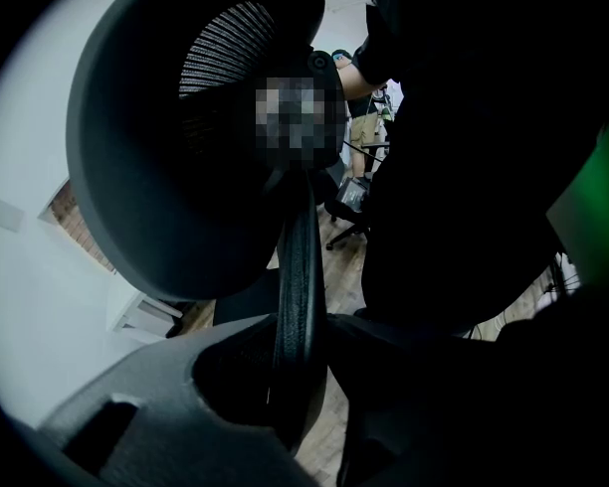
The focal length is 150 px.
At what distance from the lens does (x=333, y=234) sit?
4.831 feet

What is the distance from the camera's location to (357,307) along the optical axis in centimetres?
99.4

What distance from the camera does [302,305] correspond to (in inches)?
3.41

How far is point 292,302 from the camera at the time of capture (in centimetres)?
8.7

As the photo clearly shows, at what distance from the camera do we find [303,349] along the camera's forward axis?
0.075 metres

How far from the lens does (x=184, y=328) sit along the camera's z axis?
1.111 meters

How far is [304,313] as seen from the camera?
0.085 m
